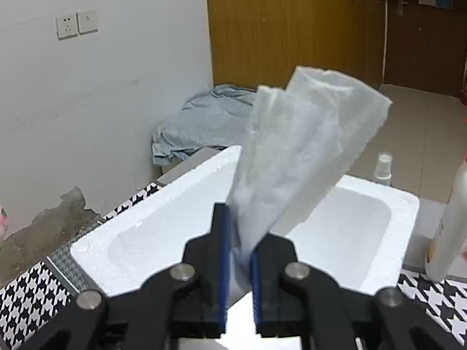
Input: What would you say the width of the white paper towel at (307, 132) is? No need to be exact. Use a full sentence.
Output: The width of the white paper towel at (307, 132) is 4cm.
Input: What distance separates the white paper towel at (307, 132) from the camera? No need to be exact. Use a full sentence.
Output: The white paper towel at (307, 132) lies at roughly 10cm from the camera.
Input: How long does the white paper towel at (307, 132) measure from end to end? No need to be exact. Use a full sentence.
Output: In the real world, the longest dimension of the white paper towel at (307, 132) is about 6cm.
